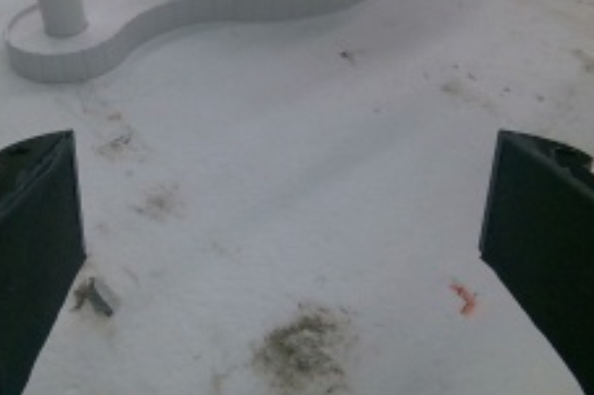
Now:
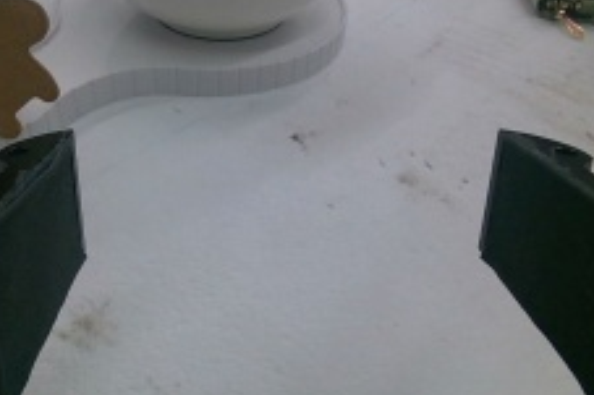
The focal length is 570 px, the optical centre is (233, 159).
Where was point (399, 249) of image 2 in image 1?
[439, 146]
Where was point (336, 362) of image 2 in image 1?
[378, 233]
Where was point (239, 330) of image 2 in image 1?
[292, 208]
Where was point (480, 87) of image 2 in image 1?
[527, 8]
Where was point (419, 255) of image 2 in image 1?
[459, 150]
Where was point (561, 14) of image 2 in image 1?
out of view
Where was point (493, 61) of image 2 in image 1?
out of view
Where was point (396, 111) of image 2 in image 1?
[442, 30]
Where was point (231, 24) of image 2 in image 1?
out of view
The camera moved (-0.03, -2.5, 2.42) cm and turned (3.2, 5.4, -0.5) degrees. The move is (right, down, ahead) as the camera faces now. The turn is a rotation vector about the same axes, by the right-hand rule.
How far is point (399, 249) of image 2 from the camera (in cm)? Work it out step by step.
In image 1: (439, 146)
Lens distortion: small
Without the rotation = (439, 146) rotated by (-3.2, -5.4, 0.5) degrees = (380, 179)
Disparity in y = 179 - 249 = -70 px
Pixels from centre = 179 - 159 = 20 px
Depth = (focal length × move down - pixels from centre × move ahead) / disparity = (570 × (-2.5) - 20 × 2.42) / (-70) = (-1425 - 48.4) / (-70) = -1473.4 / (-70) = 21.0 cm
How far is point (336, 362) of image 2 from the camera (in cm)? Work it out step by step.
In image 1: (378, 233)
Lens distortion: small
Without the rotation = (378, 233) rotated by (-3.2, -5.4, 0.5) degrees = (322, 265)
Disparity in y = 265 - 362 = -97 px
Pixels from centre = 265 - 159 = 106 px
Depth = (focal length × move down - pixels from centre × move ahead) / disparity = (570 × (-2.5) - 106 × 2.42) / (-97) = (-1425 - 256.52) / (-97) = -1681.52 / (-97) = 17.3 cm
